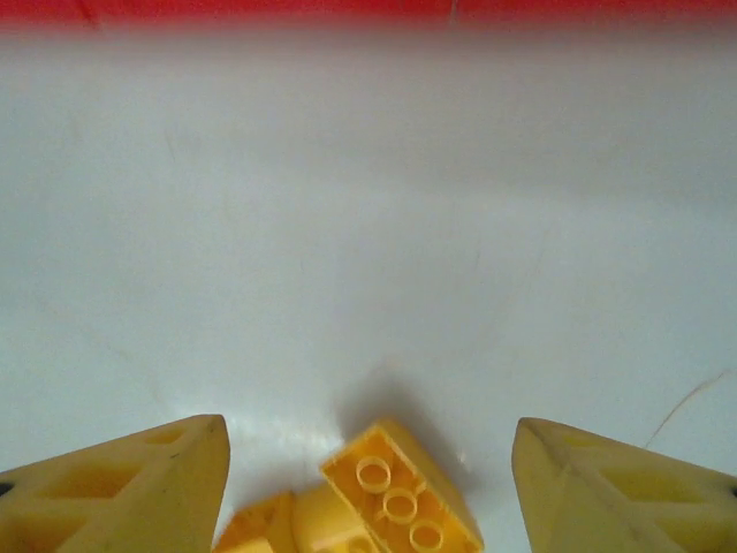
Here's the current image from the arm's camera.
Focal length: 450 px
The picture puts the point at (20,80) at a depth of 191 mm.
The point at (304,156) appears at a camera distance of 179 mm.
The point at (722,349) sits 168 mm from the camera.
From where the picture was taken, the point at (432,494) is about 171 mm away.
